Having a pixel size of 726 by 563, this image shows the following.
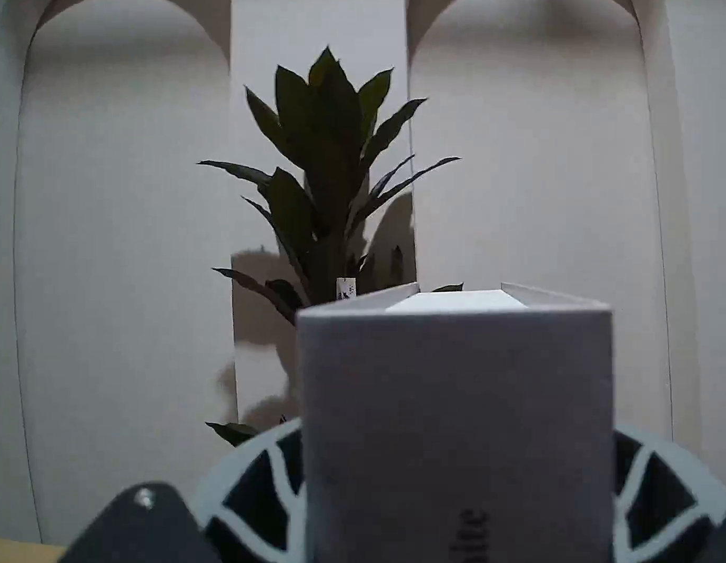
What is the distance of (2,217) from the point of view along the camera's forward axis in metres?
1.630

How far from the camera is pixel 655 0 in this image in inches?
53.56

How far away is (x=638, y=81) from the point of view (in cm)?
150.6

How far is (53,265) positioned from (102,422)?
513 mm

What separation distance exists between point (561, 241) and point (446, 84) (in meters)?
0.619

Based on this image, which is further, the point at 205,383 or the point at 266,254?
the point at 205,383

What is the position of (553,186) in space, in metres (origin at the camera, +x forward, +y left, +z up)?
(1.535, -0.586, 0.301)

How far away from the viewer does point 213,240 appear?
161.3cm

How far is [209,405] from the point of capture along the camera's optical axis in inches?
63.26

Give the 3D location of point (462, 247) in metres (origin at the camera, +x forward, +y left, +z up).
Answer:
(1.563, -0.296, 0.106)

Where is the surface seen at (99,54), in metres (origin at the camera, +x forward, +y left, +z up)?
(1.673, 0.877, 0.730)

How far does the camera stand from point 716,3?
1.298 meters

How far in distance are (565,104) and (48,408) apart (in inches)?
75.53

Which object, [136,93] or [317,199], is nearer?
[317,199]

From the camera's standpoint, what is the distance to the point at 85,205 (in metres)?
1.666

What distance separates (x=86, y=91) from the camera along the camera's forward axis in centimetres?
167.5

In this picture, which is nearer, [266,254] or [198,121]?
[266,254]

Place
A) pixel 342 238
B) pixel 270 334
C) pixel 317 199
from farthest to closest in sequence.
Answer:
pixel 270 334, pixel 342 238, pixel 317 199

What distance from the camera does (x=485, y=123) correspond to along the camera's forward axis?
1.559 m

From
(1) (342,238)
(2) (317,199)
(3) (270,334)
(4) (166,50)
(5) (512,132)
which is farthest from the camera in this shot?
(4) (166,50)

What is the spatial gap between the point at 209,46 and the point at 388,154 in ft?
2.404

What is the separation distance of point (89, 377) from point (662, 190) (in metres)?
1.886

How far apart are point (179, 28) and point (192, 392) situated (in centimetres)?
114.4
